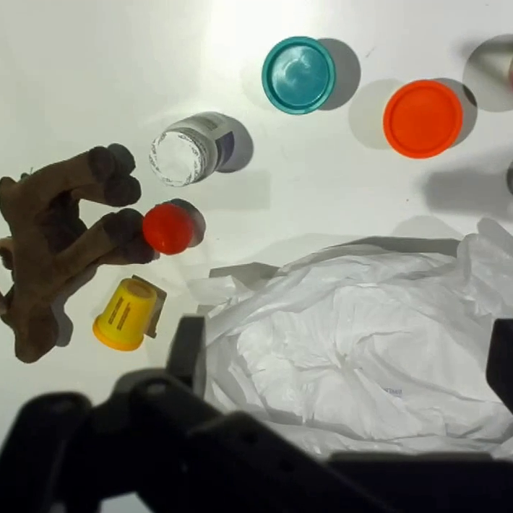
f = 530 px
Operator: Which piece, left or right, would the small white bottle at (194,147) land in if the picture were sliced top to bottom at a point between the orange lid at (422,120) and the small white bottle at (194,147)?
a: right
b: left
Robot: b
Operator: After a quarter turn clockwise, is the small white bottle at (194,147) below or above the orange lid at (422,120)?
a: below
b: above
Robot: b
